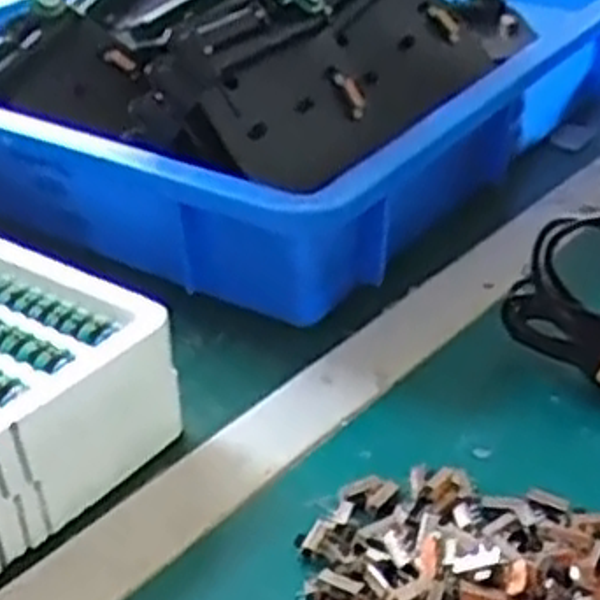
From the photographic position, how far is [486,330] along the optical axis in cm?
50.8

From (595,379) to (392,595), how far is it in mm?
171

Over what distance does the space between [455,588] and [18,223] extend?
0.390 metres

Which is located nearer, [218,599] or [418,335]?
[218,599]

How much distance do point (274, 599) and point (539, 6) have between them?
758 millimetres

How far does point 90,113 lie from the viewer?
688mm

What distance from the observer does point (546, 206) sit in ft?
2.064

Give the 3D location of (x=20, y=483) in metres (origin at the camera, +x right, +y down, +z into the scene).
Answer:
(-0.104, 0.068, 0.388)

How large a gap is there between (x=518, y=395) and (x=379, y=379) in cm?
6.4

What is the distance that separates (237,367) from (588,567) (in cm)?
21.2

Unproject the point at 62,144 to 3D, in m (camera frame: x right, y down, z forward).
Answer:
(-0.122, -0.079, 0.554)

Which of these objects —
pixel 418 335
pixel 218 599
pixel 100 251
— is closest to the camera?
pixel 218 599

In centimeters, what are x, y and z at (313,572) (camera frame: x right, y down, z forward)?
(0.5, 9.9, 37.9)

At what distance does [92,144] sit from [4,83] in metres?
0.206

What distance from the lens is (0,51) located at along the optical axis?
2.112 ft

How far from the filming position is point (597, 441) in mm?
449

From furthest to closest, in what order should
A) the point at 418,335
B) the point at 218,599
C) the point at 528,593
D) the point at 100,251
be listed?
the point at 100,251 > the point at 418,335 > the point at 218,599 > the point at 528,593

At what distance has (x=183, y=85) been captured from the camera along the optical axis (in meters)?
0.520

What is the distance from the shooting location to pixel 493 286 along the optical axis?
0.562 metres

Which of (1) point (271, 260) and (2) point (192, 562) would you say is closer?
(2) point (192, 562)

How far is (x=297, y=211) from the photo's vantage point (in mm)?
488

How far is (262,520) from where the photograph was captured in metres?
0.413
